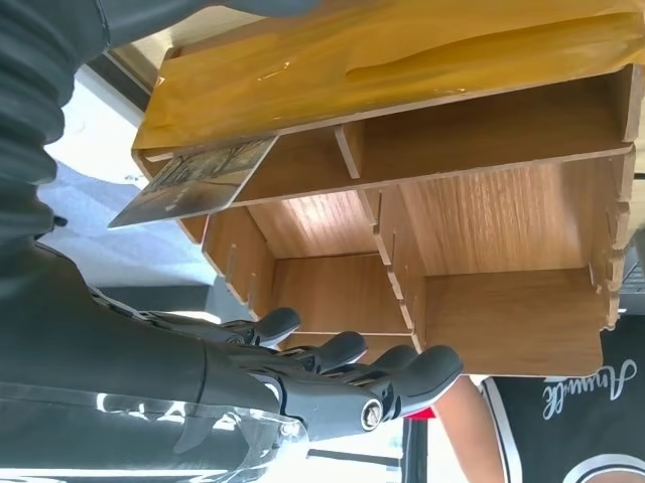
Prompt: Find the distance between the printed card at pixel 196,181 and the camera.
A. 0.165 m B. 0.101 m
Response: A

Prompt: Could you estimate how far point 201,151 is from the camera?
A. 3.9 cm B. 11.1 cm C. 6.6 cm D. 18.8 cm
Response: D

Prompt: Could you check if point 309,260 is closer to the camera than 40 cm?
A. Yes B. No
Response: A

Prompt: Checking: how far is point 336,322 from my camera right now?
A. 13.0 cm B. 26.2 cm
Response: B

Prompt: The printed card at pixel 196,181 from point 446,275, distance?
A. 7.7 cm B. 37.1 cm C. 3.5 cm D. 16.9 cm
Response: D

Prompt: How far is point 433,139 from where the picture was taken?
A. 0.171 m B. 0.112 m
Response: A

